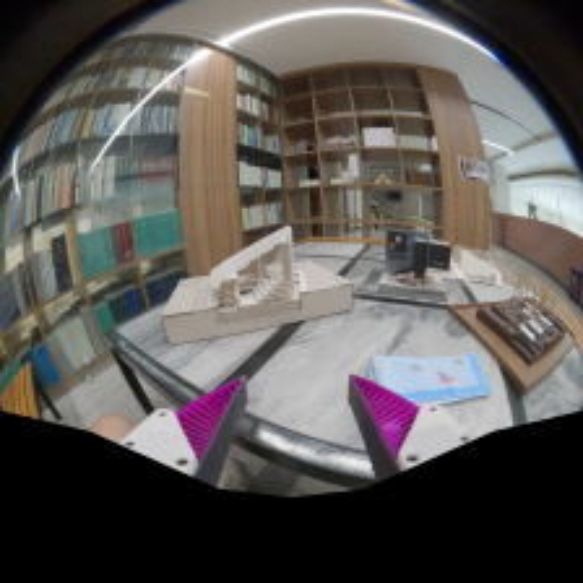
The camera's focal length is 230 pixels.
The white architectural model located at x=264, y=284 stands 218 mm high.
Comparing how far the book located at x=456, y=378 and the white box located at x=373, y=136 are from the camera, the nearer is the book.
